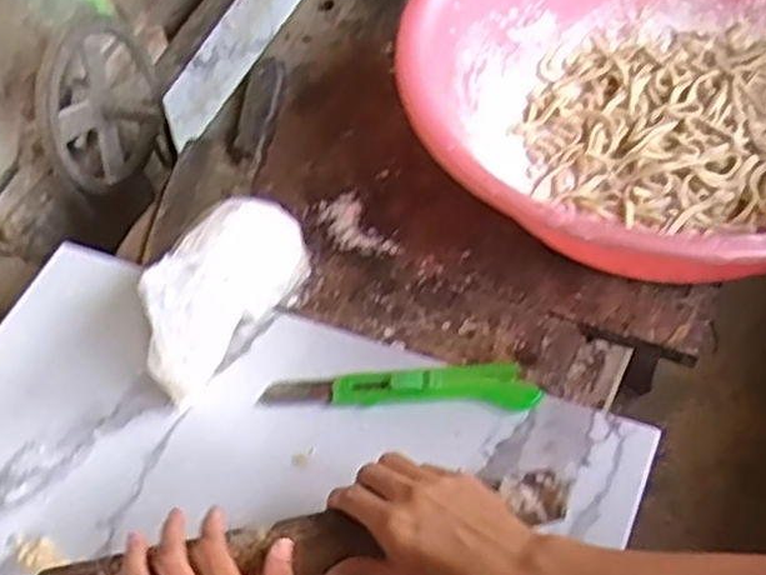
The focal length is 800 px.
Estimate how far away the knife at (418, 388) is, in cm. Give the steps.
Edges: (265, 390), (543, 390)
Real size parallel to the image plane ≈ 19.5 cm
Size in the image = 543 − 265 = 278 px
Depth = focal length × real size ÷ size in the image = 800 × 19.5 ÷ 278 = 56.1 cm
